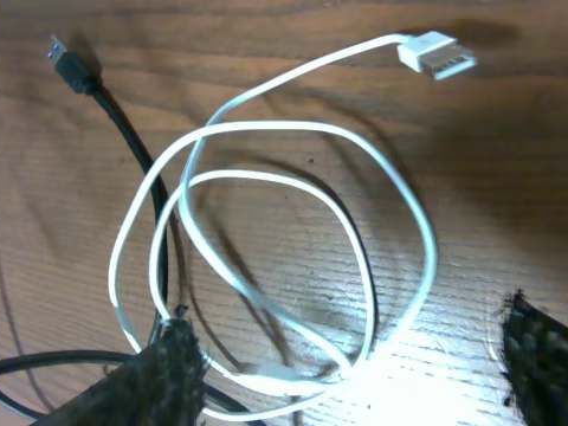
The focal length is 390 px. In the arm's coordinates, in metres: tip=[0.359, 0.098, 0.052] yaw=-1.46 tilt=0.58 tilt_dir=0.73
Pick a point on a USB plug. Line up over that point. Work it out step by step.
USB plug: pixel (432, 53)
Going straight down, the gripper lands at: (394, 304)
Error right in the image ≈ 0.016 m
Error up in the image ≈ 0.094 m
Image right, in the arm's axes = (cos(yaw), sin(yaw)) = (cos(-1.46), sin(-1.46)) = (0.111, -0.994)
Image up, in the arm's axes = (-sin(yaw), cos(yaw)) = (0.994, 0.111)
Move = error right × image right + error up × image up = 0.016 × (0.111, -0.994) + 0.094 × (0.994, 0.111) = (0.095, -0.005) m
New position = tip + move = (0.359, 0.098) + (0.095, -0.005) = (0.454, 0.093) m
Length of the move = √(0.095² + (-0.005)²) = 0.095 m
Lined up before moving (within 0.02 m)? 0.095 ≥ 0.02, so no
